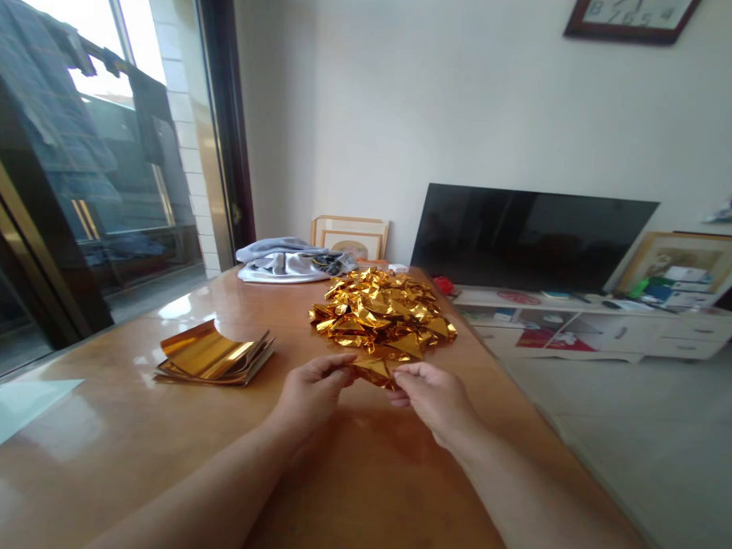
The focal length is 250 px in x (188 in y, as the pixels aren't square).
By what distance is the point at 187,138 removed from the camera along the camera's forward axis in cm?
122.8

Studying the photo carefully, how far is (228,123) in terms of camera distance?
46.49 inches

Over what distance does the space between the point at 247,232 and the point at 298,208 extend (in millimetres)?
381

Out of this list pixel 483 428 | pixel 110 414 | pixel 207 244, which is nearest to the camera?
pixel 483 428

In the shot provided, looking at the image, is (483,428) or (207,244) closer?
(483,428)

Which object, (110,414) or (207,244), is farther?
(207,244)

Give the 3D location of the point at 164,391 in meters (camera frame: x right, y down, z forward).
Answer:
(-0.311, 0.240, 0.378)

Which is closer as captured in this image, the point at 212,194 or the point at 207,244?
the point at 212,194

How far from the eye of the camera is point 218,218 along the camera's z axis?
1.38 meters

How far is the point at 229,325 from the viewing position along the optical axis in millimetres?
1696

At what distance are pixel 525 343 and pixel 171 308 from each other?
3.17 metres

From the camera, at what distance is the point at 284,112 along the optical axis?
144.8cm

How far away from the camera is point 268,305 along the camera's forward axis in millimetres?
1580

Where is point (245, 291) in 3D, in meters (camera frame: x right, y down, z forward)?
(-0.747, 0.140, 1.567)

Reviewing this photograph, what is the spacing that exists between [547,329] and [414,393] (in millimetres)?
1862

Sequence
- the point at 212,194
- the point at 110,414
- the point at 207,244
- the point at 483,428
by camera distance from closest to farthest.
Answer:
the point at 483,428
the point at 110,414
the point at 212,194
the point at 207,244

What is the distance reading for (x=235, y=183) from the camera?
129.9 cm

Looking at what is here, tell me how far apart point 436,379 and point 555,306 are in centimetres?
164.2

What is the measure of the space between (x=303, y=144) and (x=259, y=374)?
1687 millimetres

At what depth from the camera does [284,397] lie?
277 mm

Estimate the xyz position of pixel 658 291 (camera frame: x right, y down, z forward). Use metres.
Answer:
(1.972, 0.152, 1.730)

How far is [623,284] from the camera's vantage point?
1.79m

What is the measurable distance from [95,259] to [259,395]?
110.8 centimetres
